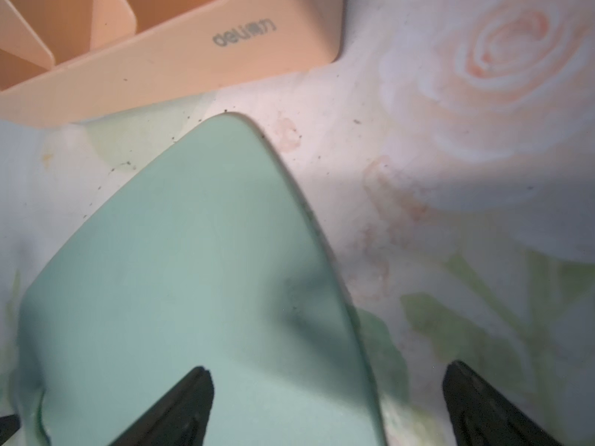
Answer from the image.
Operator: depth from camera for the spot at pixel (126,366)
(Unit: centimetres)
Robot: 18.5 cm
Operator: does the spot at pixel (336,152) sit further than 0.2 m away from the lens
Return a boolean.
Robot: false
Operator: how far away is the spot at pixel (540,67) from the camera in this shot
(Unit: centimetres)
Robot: 8.3 cm
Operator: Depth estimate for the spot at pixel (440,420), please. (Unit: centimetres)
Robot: 9.0 cm
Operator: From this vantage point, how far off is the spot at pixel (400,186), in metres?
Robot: 0.104 m
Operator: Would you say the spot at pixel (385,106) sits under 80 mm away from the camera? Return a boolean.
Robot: false
